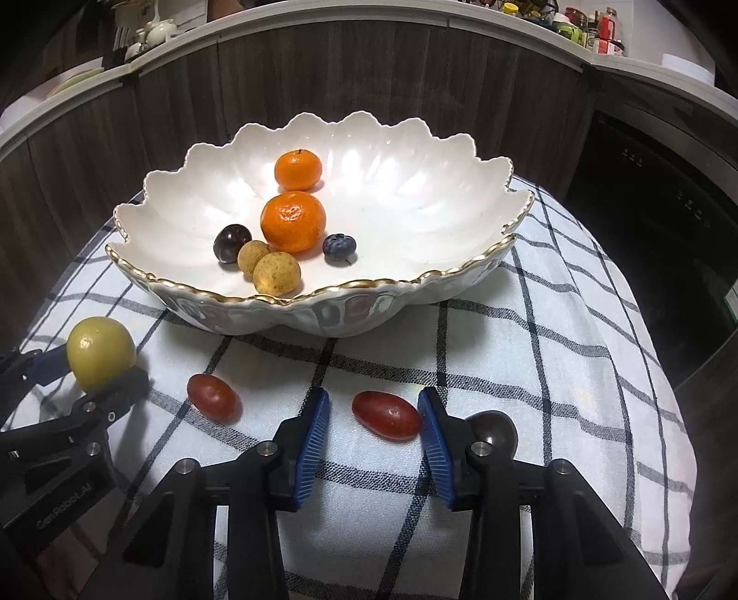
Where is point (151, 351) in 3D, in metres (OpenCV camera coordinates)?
(-0.136, 0.020, 0.135)

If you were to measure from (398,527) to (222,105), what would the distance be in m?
0.930

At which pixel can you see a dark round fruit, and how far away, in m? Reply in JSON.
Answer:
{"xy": [496, 427], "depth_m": 0.100}

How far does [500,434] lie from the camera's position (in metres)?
0.098

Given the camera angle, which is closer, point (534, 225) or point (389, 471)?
point (389, 471)

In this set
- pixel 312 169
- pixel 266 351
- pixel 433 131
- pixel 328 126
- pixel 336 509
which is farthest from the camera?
pixel 433 131

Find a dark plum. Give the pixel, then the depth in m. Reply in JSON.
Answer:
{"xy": [232, 243], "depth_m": 0.161}

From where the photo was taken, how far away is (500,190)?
16.3cm

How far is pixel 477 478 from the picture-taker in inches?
2.65

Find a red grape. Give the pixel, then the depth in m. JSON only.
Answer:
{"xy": [386, 416], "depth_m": 0.112}

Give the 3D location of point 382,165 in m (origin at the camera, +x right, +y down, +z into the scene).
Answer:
(0.009, -0.153, 0.254)

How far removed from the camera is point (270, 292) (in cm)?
14.5

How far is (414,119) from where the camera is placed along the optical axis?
0.236 m

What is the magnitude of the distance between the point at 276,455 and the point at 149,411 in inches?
4.07

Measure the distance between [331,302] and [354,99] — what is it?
71.4 cm

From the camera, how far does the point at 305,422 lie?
0.301 ft

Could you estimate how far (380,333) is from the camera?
154mm

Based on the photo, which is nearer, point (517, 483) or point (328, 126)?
point (517, 483)

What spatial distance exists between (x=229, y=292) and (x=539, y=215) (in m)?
0.293

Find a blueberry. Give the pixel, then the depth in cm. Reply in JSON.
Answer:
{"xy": [339, 247], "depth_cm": 16.9}

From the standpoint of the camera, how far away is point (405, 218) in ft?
0.718

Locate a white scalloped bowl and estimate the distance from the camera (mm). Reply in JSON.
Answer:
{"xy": [415, 222], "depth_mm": 213}
